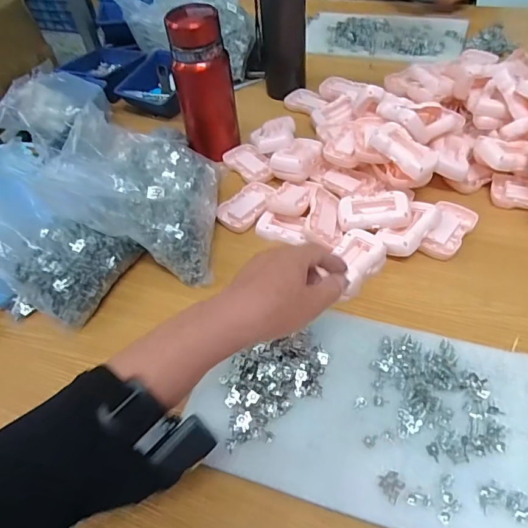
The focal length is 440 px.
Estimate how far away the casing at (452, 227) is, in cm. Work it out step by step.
Edges: (459, 204), (439, 259)
Actual size ≈ 7.3 cm
Size in pixels = √((459 - 439)² + (259 - 204)²) = 59 px
Depth = focal length · actual size / size in pixels = 440 · 7.3 / 59 = 54.4 cm
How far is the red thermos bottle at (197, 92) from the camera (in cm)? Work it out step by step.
Edges: (191, 3), (215, 162)
Actual size ≈ 23.5 cm
Size in pixels = √((215 - 191)² + (162 - 3)²) = 161 px
Depth = focal length · actual size / size in pixels = 440 · 23.5 / 161 = 64.2 cm
